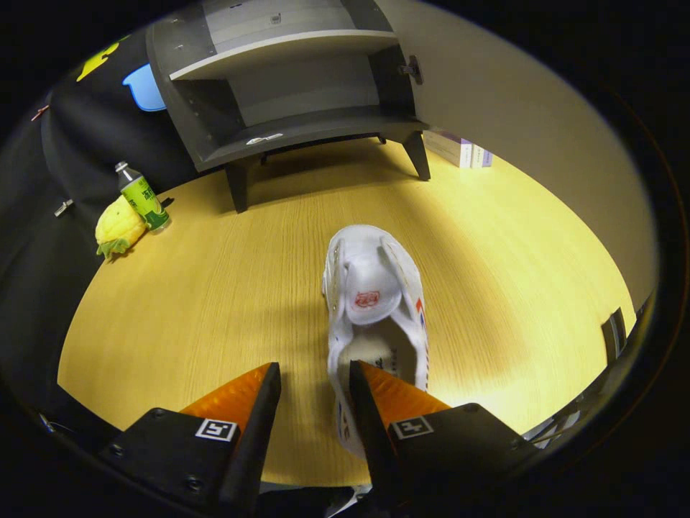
From where the picture was taken, the point at x=249, y=162 is about 34.8 centimeters away.
From where the picture was taken, the yellow wooden tabletop seen at x=224, y=301 is about 23.5 centimeters away.
From where the picture was taken, the point at x=126, y=281 is about 27.6 centimeters away.
From where the picture was taken, the point at x=458, y=400 is about 13.7 centimeters away.
From where the picture was taken, the point at x=387, y=392 is about 9.9 centimeters away.
